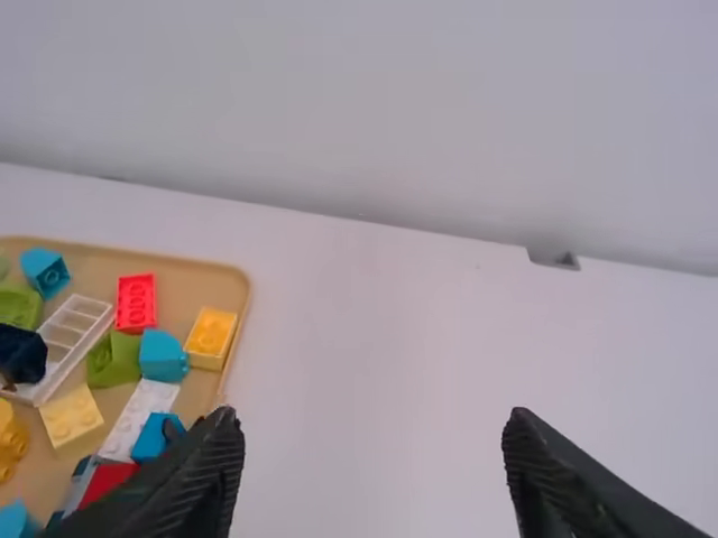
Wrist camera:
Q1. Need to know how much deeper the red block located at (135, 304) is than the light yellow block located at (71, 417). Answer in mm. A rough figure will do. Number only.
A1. 90

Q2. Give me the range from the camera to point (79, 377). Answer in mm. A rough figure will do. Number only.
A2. 344

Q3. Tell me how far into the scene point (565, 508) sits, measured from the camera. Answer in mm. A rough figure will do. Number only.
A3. 67

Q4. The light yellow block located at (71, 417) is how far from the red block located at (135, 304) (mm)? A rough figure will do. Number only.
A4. 116

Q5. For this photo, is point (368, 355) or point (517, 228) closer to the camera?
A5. point (368, 355)

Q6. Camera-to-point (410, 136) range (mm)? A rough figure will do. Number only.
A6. 502

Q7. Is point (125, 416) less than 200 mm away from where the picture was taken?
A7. no

